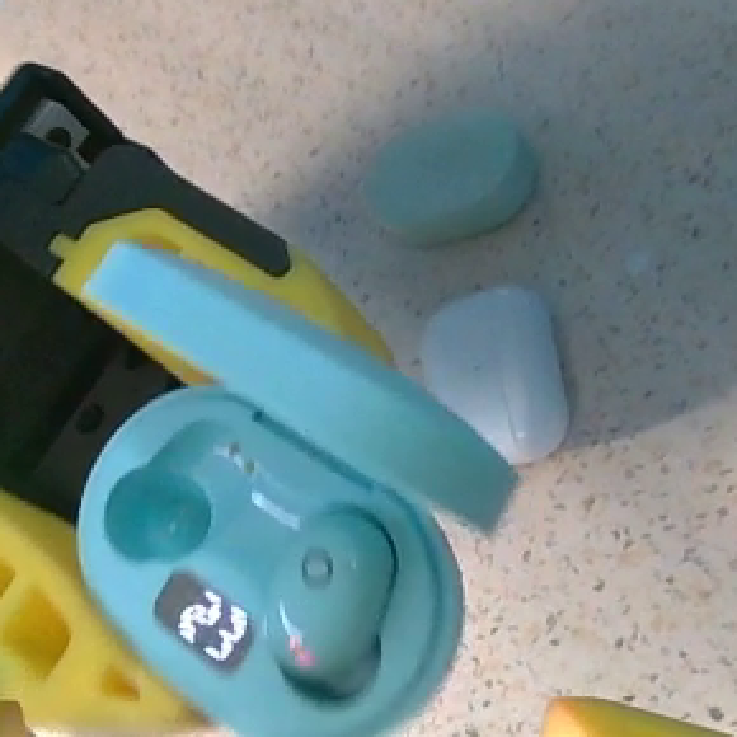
With a dark bar growing down from the image's top, would the blue earbud at x=334, y=575 stay uncovered longer than the lid?
Answer:
yes
In a Cartesian frame with y pointing up over the image, would subtracting the y of the blue earbud at x=334, y=575 from the y of the lid give a negative or positive number?
Answer:
positive
